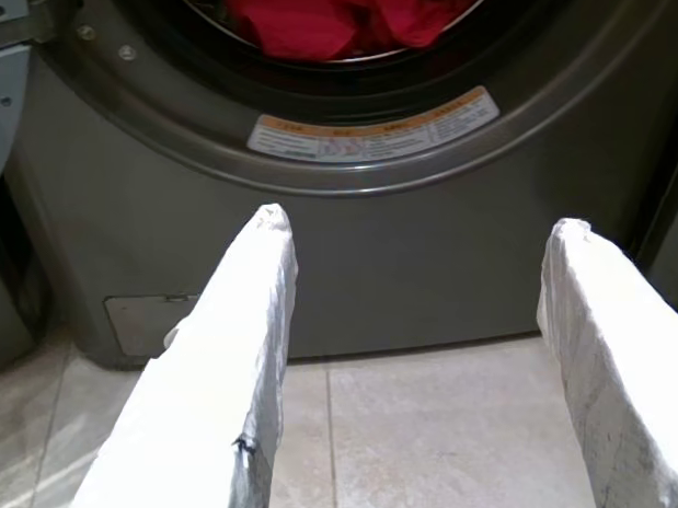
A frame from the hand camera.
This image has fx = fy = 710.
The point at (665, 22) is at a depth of 24.6 inches.
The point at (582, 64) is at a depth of 26.0 inches.
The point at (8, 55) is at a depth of 20.1 inches.
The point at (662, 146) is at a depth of 29.2 inches.
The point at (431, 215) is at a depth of 29.1 inches.
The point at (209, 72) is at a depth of 25.7 inches.
